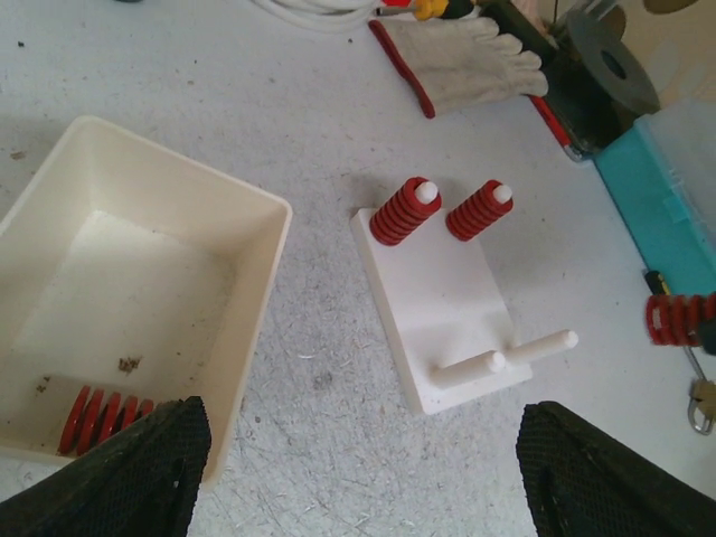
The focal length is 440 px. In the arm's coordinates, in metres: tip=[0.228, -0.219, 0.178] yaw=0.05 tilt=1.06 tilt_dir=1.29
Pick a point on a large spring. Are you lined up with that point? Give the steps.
Large spring: at (675, 318)
Going straight down, the gripper lands at: (206, 484)
Gap right in the picture ≈ 0.183 m
Gap up in the picture ≈ 0.071 m
Picture right, in the arm's axes = (cos(yaw), sin(yaw)) = (cos(0.05), sin(0.05)) = (0.999, 0.050)
Picture up, in the arm's axes = (-sin(yaw), cos(yaw)) = (-0.050, 0.999)
Move = gap right · picture right + gap up · picture up = 0.183 · (0.999, 0.050) + 0.071 · (-0.050, 0.999) = (0.179, 0.080) m
Target = tip + move = (0.228, -0.219) + (0.179, 0.080) = (0.407, -0.139) m
Length of the move = √(0.179² + 0.080²) = 0.196 m
Lined up (within 0.02 m)? 0.196 ≥ 0.02, so no
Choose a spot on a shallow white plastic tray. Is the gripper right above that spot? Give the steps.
Shallow white plastic tray: at (140, 254)
Going straight down, the gripper lands at: (206, 484)
Gap right in the picture ≈ -0.061 m
Gap up in the picture ≈ 0.118 m
Picture right, in the arm's axes = (cos(yaw), sin(yaw)) = (cos(0.05), sin(0.05)) = (0.999, 0.050)
Picture up, in the arm's axes = (-sin(yaw), cos(yaw)) = (-0.050, 0.999)
Move = gap right · picture right + gap up · picture up = -0.061 · (0.999, 0.050) + 0.118 · (-0.050, 0.999) = (-0.067, 0.115) m
Target = tip + move = (0.228, -0.219) + (-0.067, 0.115) = (0.161, -0.104) m
Length of the move = √((-0.067)² + 0.115²) = 0.133 m
Lined up (within 0.02 m)? 0.133 ≥ 0.02, so no
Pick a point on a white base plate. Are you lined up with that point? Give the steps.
White base plate: at (436, 293)
Going straight down, the gripper lands at: (206, 484)
Gap right in the picture ≈ 0.146 m
Gap up in the picture ≈ 0.139 m
Picture right, in the arm's axes = (cos(yaw), sin(yaw)) = (cos(0.05), sin(0.05)) = (0.999, 0.050)
Picture up, in the arm's axes = (-sin(yaw), cos(yaw)) = (-0.050, 0.999)
Move = gap right · picture right + gap up · picture up = 0.146 · (0.999, 0.050) + 0.139 · (-0.050, 0.999) = (0.139, 0.146) m
Target = tip + move = (0.228, -0.219) + (0.139, 0.146) = (0.367, -0.073) m
Length of the move = √(0.139² + 0.146²) = 0.202 m
Lined up (within 0.02 m)? 0.202 ≥ 0.02, so no
